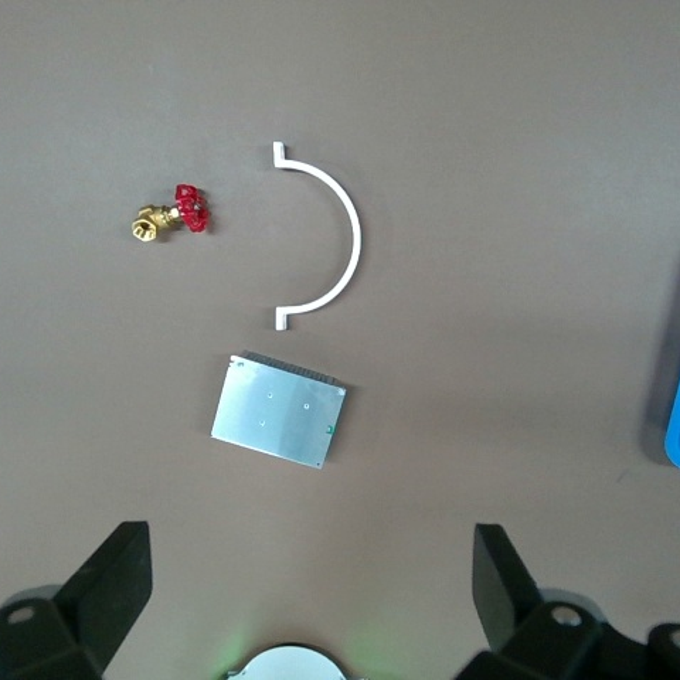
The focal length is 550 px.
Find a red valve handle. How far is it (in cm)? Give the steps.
Location: (191, 204)
Edge pixels: (184, 184), (200, 231)
Size in pixels = √((200 - 184)² + (231 - 184)²) = 50 px
Real size ≈ 5.0 cm
Distance = focal length · real size / size in pixels = 550 · 5.0 / 50 = 55.0 cm
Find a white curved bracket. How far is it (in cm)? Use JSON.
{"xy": [282, 163], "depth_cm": 57.4}
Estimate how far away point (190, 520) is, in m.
0.673
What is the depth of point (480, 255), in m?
0.604
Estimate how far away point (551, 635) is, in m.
0.099
